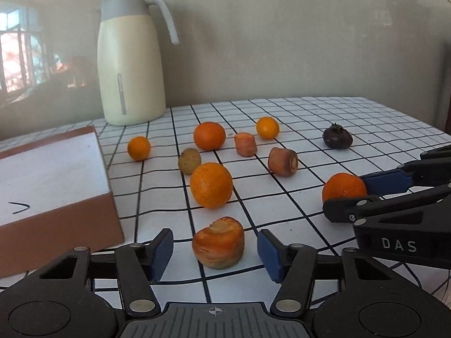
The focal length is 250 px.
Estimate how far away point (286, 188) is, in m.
0.244
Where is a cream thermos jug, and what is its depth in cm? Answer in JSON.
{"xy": [129, 62], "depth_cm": 41.0}
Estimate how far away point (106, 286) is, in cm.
13.9
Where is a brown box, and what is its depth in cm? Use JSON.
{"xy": [57, 174], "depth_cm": 28.8}
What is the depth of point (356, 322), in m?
0.048
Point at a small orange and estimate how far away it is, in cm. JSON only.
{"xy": [211, 180], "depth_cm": 20.5}
